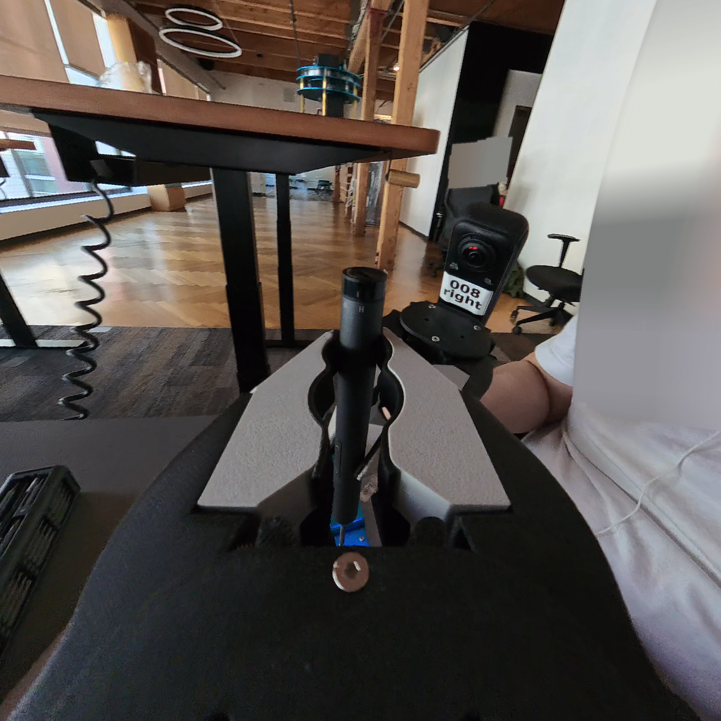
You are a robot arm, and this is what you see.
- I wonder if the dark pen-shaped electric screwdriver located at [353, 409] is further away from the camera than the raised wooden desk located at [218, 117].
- no
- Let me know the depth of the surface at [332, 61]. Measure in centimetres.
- about 53.9 cm
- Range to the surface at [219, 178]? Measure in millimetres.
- about 568 mm
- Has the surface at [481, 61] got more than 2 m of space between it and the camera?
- yes
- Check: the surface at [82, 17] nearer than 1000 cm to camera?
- yes
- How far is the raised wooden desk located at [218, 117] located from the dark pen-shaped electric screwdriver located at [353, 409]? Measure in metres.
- about 0.572 m
